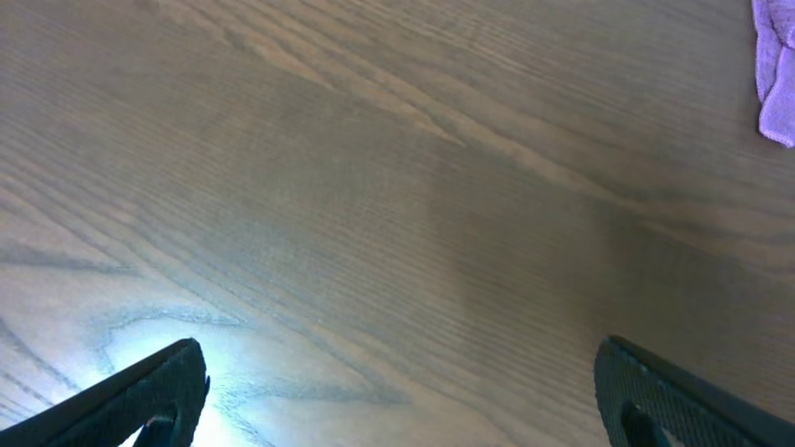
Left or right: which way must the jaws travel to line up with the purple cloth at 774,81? Right, as far as I can tell.
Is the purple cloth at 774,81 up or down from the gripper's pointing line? Go up.
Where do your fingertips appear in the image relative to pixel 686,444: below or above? The fingertips appear above pixel 686,444 in the image.
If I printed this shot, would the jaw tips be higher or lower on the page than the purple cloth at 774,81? In the shot, the jaw tips appear lower than the purple cloth at 774,81.
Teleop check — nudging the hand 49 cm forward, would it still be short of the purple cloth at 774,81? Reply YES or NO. NO.
